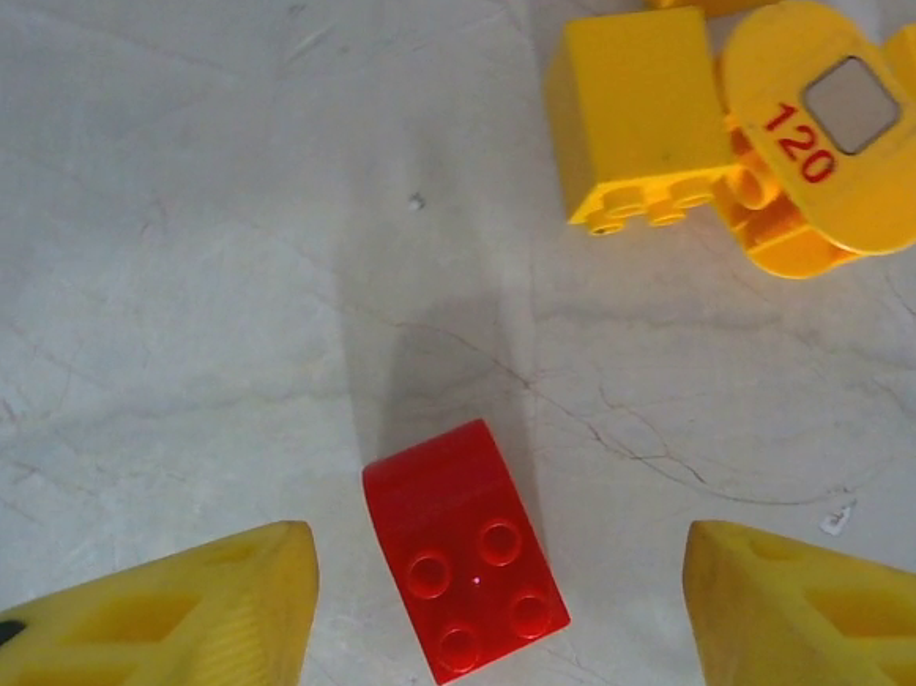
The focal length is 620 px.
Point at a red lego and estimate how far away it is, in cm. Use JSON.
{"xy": [464, 573], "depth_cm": 13.2}
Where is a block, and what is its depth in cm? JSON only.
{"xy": [636, 115], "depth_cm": 13.3}
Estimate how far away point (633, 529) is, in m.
0.15
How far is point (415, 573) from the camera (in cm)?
12.9
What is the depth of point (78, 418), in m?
0.14
